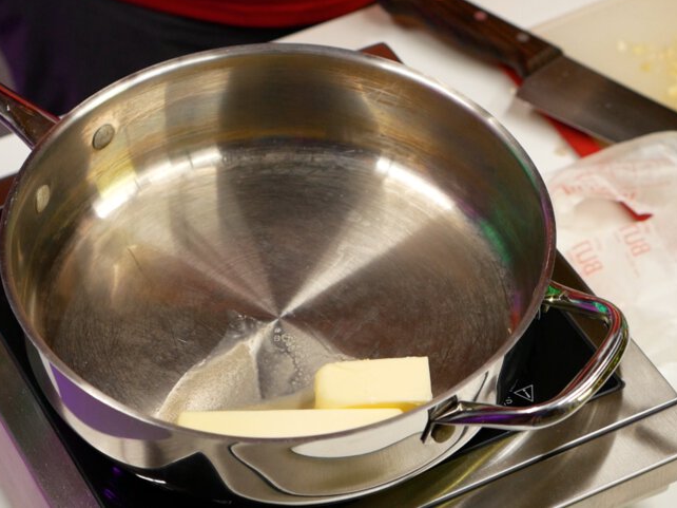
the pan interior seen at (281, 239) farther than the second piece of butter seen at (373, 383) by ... 13 centimeters.
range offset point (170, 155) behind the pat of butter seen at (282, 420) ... 17 centimeters.
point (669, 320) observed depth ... 86 centimeters.
